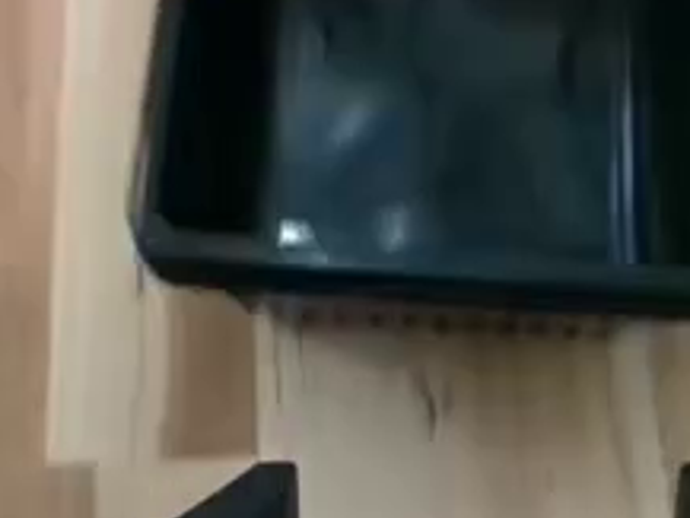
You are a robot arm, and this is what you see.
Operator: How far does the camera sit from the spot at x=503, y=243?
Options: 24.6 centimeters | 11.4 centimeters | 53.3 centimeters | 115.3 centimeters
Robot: 24.6 centimeters
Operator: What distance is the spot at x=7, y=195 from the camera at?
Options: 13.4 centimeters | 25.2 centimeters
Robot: 25.2 centimeters
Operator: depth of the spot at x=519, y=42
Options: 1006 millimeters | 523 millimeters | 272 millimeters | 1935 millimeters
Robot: 272 millimeters
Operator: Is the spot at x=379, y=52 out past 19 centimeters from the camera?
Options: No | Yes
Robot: Yes
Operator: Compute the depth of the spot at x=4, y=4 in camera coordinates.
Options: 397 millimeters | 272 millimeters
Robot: 272 millimeters
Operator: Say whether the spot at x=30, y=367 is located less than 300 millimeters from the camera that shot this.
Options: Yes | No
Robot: Yes
